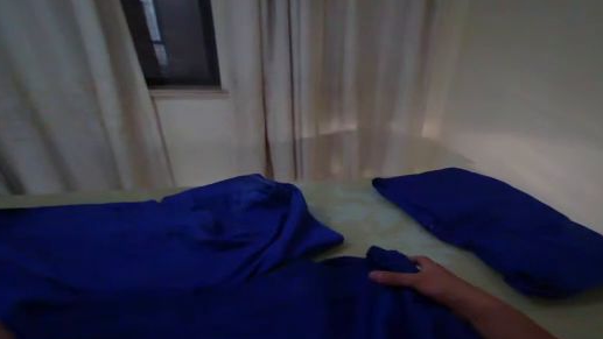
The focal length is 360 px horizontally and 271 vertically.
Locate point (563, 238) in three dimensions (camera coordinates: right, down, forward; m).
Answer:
(0.481, 0.168, 0.600)

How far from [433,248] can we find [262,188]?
0.382m

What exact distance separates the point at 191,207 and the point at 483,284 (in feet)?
1.837

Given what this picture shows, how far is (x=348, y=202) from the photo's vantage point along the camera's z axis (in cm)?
82.8

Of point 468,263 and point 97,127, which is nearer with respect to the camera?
point 468,263

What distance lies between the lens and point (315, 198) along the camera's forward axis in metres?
0.857

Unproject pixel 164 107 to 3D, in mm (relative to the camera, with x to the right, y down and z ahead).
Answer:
(-556, -334, 1614)

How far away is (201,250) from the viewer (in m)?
0.597

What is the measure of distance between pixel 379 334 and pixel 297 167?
128.7 centimetres

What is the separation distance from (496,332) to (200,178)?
154.8 centimetres

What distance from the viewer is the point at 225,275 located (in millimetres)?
541

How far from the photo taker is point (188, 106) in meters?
1.593

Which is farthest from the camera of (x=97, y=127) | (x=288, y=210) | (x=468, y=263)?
(x=97, y=127)

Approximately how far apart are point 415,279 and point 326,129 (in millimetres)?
1338

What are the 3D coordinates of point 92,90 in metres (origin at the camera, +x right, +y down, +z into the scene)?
(-0.718, -0.361, 1.392)

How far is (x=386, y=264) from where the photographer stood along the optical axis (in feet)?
1.635

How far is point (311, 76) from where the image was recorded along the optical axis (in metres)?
1.479

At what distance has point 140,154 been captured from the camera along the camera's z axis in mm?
1581

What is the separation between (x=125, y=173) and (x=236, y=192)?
100.1 centimetres

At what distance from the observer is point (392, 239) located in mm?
669

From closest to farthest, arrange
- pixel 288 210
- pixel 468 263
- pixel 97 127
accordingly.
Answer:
1. pixel 468 263
2. pixel 288 210
3. pixel 97 127
